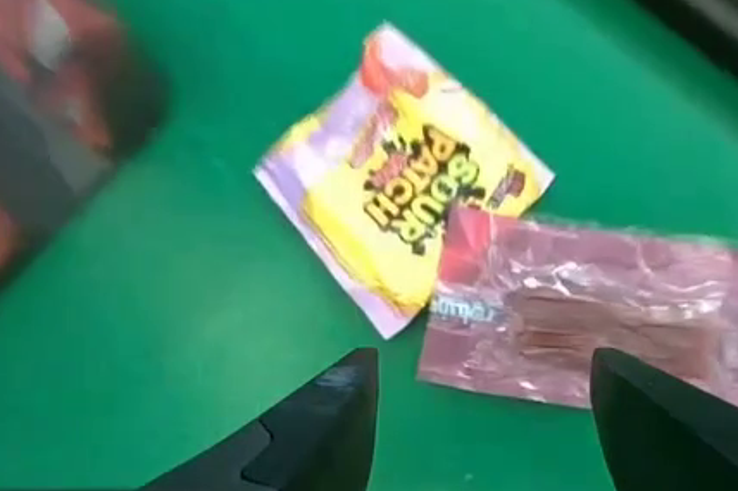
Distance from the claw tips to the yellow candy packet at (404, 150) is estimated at 10.7 cm.
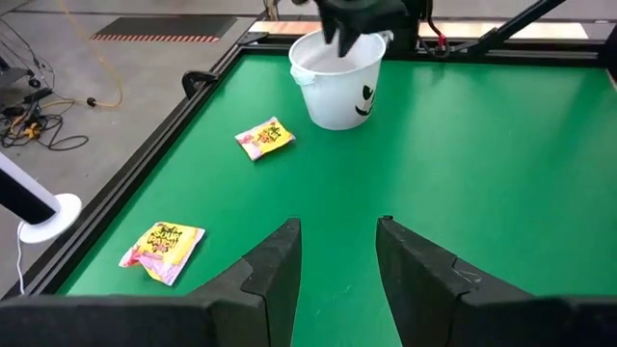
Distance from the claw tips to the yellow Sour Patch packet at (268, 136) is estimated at 42.5 cm.
